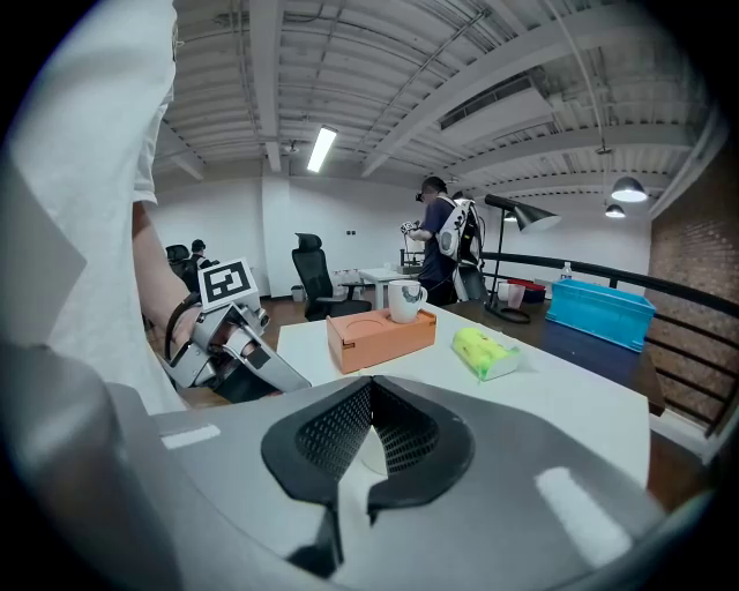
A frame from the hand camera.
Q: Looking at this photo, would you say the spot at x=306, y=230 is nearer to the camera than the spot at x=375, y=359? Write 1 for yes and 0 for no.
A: 0
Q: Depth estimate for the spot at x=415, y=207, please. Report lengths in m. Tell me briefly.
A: Roughly 4.34 m from the viewpoint.
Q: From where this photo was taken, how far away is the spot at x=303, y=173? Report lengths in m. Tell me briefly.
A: Its depth is about 3.27 m.
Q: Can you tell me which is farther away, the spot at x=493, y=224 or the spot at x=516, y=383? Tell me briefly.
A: That's the spot at x=493, y=224.
